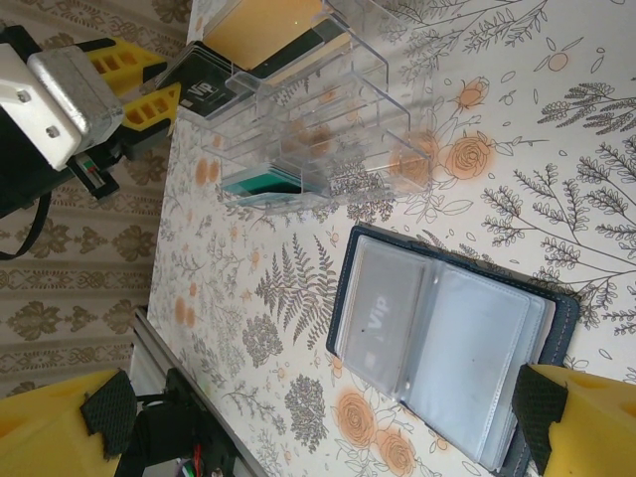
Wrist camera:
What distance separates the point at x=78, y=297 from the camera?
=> 665 mm
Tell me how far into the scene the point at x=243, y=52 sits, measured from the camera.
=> 250 mm
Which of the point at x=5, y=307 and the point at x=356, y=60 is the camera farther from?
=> the point at x=5, y=307
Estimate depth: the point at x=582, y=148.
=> 189 mm
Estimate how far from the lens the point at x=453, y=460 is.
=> 229 mm
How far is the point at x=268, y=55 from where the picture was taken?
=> 248 mm
